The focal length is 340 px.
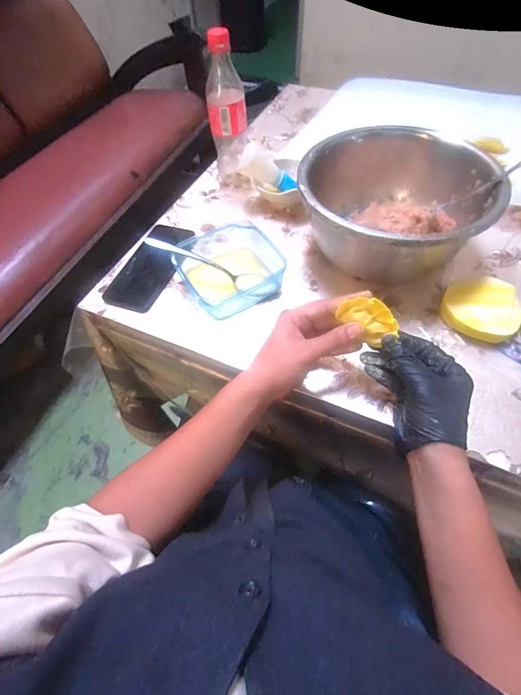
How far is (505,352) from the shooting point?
1.345 feet

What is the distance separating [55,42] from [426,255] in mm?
1927

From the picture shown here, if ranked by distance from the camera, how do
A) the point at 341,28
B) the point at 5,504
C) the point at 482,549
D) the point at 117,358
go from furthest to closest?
the point at 341,28 > the point at 5,504 > the point at 117,358 > the point at 482,549

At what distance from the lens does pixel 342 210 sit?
1.857ft

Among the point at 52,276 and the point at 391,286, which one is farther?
the point at 52,276

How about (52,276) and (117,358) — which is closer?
(117,358)

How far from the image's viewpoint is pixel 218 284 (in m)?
0.53

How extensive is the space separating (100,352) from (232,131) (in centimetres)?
41.9

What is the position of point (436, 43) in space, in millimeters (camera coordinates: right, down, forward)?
(1004, -1730, 1938)

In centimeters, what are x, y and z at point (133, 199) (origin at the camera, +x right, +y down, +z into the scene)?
(-46.3, -53.8, 123.9)

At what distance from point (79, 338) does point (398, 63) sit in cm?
251.2

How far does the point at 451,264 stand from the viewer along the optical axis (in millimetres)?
491

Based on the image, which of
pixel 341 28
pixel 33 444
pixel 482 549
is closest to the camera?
pixel 482 549

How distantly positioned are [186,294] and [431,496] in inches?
15.28

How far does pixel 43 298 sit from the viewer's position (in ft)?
3.45

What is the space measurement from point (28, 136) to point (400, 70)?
211.5cm

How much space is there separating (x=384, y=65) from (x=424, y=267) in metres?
2.34

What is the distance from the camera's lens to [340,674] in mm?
194

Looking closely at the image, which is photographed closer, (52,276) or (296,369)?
(296,369)

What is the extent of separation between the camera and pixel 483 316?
1.350 ft

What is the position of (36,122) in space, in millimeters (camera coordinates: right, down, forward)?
(-1029, -1034, 1560)

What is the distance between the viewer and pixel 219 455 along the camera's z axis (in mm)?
366

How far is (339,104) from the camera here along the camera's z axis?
31.02 inches
